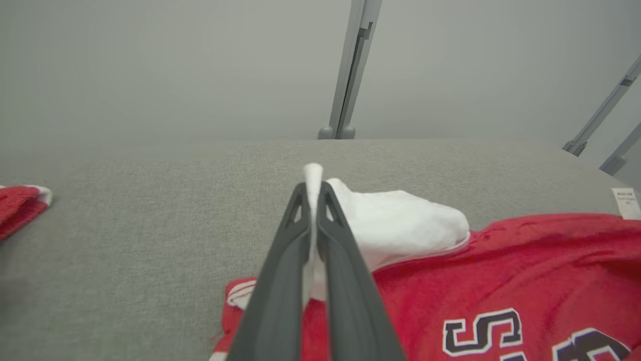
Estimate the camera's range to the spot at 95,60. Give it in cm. In camera coordinates, the spot at 95,60 has a depth of 44.8 centimetres.
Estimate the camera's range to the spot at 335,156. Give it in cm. In camera coordinates, the spot at 335,156 has a depth of 33.5 centimetres.
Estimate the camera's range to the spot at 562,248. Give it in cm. In camera coordinates, the spot at 562,248 has a depth of 21.8 centimetres.
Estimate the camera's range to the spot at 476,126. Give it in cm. In camera coordinates, the spot at 476,126 has a depth of 80.6 centimetres.
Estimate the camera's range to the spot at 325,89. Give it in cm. In camera coordinates, the spot at 325,89 has a depth of 60.1 centimetres.
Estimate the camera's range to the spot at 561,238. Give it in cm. In camera coordinates, the spot at 561,238 has a depth of 21.2 centimetres.
